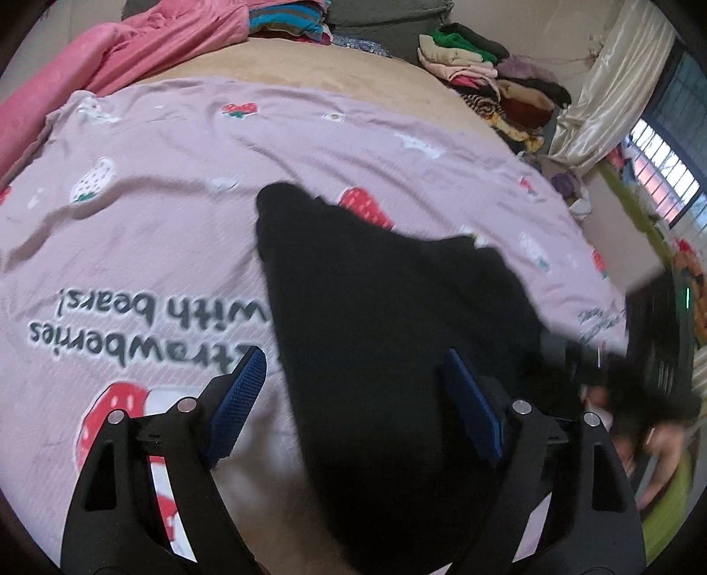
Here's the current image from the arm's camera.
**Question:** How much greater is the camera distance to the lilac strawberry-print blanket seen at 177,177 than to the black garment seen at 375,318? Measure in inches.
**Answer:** 1.4

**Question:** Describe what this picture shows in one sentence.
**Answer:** A gripper with dark jaws and blue pads is held over a dark cloth item on a bed with a printed pinkish-lilac cover, with a pile of folded fabrics in the background.

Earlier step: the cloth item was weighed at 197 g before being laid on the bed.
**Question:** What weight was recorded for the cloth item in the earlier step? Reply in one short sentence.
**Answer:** The recorded weight was 197 g.

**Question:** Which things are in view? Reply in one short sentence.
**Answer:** In view are a dark cloth item, a strawberry-print bed cover, a pink cloth, a pile of folded fabrics, a pale curtain, a window and black grippers.

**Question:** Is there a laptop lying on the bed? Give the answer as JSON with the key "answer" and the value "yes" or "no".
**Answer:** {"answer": "no"}

